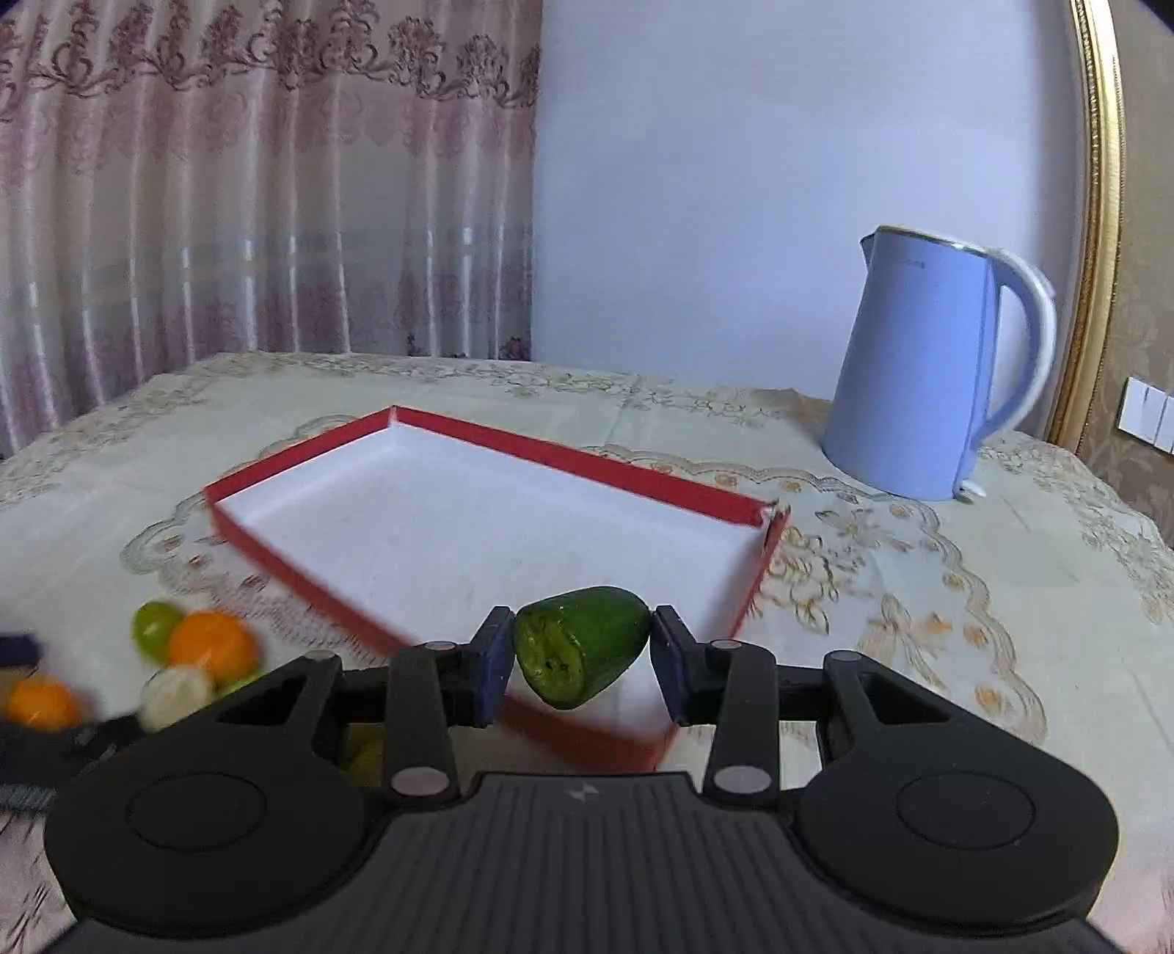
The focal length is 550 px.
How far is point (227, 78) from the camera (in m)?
0.61
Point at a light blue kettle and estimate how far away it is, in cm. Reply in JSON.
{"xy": [910, 419], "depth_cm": 40.3}
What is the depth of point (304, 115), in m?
0.79
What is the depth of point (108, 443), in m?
0.43
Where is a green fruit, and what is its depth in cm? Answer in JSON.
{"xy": [577, 641], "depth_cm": 11.6}
